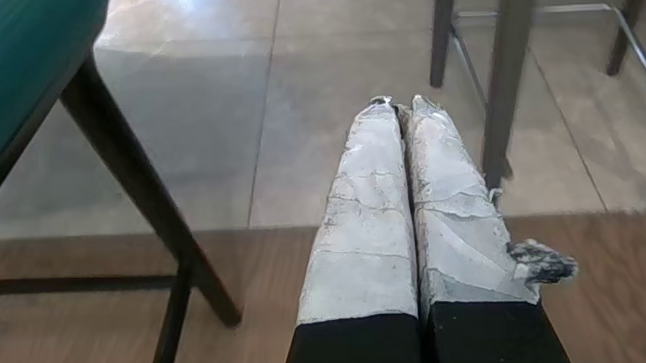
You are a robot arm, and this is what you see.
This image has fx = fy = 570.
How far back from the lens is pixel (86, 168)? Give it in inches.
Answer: 45.0 inches
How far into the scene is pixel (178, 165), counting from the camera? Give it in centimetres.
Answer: 113.0 centimetres
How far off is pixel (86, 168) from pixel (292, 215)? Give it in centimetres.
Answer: 43.6 centimetres
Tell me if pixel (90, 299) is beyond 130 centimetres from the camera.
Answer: No
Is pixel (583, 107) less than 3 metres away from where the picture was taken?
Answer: Yes
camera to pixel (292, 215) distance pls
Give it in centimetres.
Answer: 102.3 centimetres
